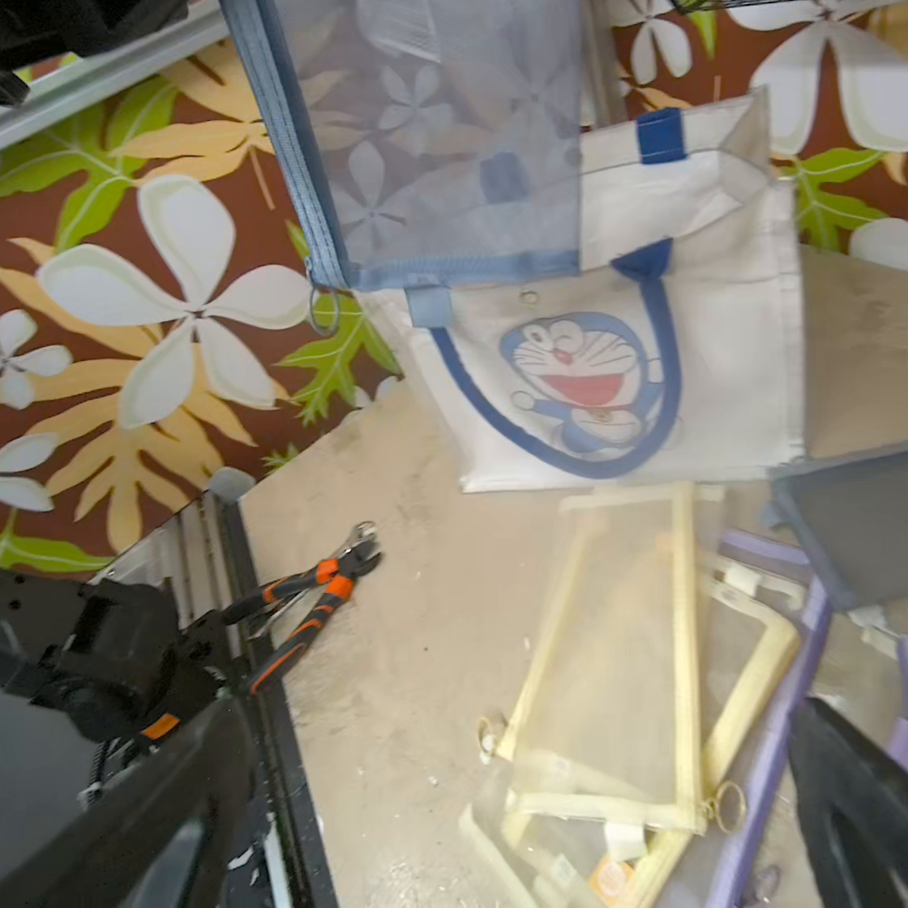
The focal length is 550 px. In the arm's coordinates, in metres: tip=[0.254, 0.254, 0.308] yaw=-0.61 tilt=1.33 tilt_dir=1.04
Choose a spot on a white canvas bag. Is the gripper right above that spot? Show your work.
White canvas bag: pixel (743, 338)
Where the gripper would land: below the picture
Error right in the picture ~ 0.115 m
Error up in the picture ~ 0.279 m
Picture right, in the arm's axes = (cos(yaw), sin(yaw)) = (cos(-0.61), sin(-0.61)) = (0.820, -0.573)
Picture up, in the arm's axes = (-sin(yaw), cos(yaw)) = (0.573, 0.820)
Move = error right * picture right + error up * picture up = 0.115 * (0.820, -0.573) + 0.279 * (0.573, 0.820) = (0.254, 0.163) m
New position = tip + move = (0.254, 0.254) + (0.254, 0.163) = (0.508, 0.417) m
Distance to move = sqrt(0.254**2 + 0.163**2) = 0.302 m
Lined up (within 0.02 m)? 0.302 >= 0.02, so no
